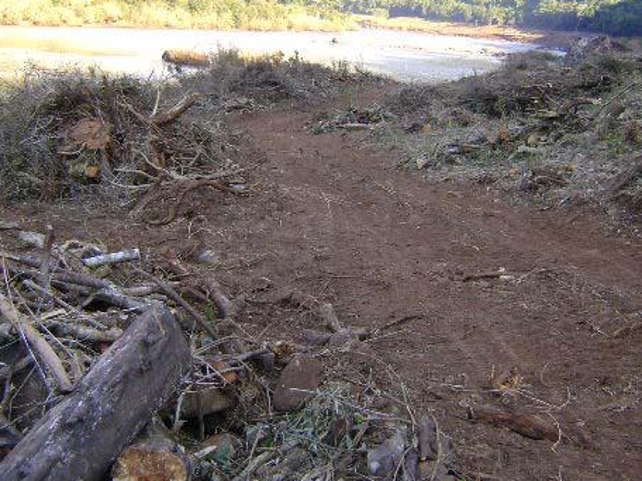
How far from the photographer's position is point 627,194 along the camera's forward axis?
7.02m

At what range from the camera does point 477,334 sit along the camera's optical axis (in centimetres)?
441

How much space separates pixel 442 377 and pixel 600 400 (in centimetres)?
81

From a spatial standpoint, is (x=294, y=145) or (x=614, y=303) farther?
(x=294, y=145)

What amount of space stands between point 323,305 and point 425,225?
2.67 m

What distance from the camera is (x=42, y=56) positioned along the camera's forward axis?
26859 millimetres

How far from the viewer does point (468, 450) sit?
311 cm

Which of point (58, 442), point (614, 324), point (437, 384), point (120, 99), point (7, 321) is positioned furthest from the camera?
point (120, 99)

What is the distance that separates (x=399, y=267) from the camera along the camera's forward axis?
5706 millimetres

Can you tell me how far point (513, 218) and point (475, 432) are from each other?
4273mm

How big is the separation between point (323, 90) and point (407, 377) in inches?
649

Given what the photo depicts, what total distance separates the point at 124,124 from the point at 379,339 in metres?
4.93

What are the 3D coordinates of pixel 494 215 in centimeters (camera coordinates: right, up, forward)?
(185, 27, 730)

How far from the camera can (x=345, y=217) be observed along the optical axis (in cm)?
735

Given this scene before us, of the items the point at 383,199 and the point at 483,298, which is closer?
the point at 483,298

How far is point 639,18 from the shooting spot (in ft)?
148

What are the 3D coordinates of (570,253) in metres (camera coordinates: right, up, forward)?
(2.19, -0.12, 6.05)

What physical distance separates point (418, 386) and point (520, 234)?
3.41 meters

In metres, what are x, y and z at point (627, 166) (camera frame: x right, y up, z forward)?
(3.40, 0.83, 7.68)

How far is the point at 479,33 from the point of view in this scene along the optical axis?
213 ft

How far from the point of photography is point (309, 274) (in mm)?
5423

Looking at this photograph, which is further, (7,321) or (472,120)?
(472,120)

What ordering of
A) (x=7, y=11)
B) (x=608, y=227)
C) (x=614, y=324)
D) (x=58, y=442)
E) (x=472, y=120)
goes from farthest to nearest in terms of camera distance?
(x=7, y=11) > (x=472, y=120) > (x=608, y=227) > (x=614, y=324) > (x=58, y=442)
